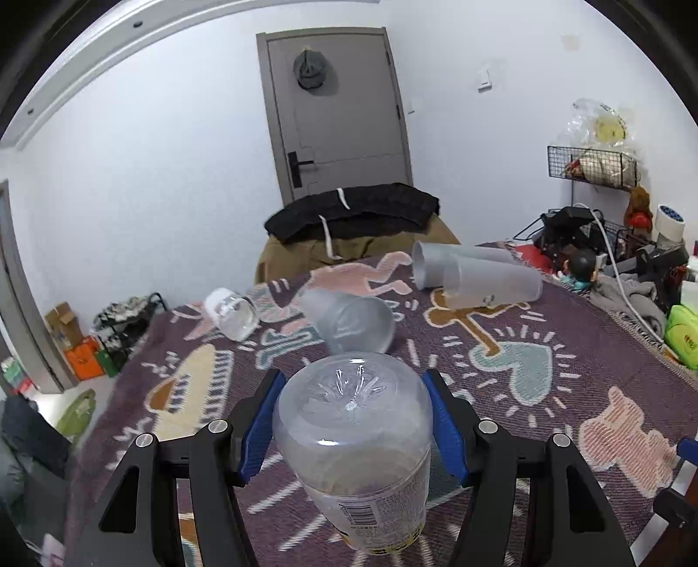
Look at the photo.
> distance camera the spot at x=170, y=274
151.8 centimeters.
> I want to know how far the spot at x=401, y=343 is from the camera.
34.1 centimeters.
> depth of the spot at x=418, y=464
8.0 centimeters.
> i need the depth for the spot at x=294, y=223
68.8 centimeters.
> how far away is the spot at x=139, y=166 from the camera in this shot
114.7 centimeters.
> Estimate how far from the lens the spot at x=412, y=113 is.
135.2 centimeters.
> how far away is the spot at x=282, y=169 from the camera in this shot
145.4 centimeters.
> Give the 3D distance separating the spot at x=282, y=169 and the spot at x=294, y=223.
100.7 centimeters.
